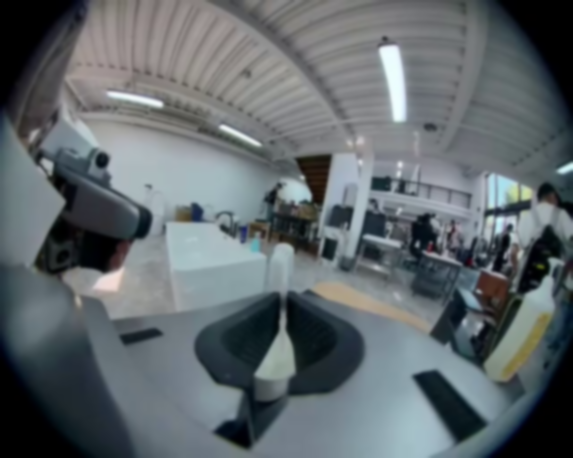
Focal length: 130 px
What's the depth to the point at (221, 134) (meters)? The point at (221, 134) sits 3.42m from the camera.
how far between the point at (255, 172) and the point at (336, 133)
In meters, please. The point at (336, 133) lies at a distance from the point at (255, 172) of about 3.06m.
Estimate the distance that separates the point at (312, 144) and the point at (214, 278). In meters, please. The vector from the point at (312, 144) to the point at (214, 278) has a length of 3.78m.
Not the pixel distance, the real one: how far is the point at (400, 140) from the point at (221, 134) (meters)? The straight-line distance between the point at (400, 140) and the point at (221, 134) is 4.65m.
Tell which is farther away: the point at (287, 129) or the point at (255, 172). As for the point at (287, 129) and the point at (255, 172), the farther away is the point at (255, 172).
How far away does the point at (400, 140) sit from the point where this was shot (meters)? The point at (400, 140) is at a depth of 2.00m.
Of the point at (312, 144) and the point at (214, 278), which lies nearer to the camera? The point at (312, 144) and the point at (214, 278) differ in depth, and the closer of them is the point at (214, 278).
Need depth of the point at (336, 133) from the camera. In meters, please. The scene depth at the point at (336, 133) is 2.64m.
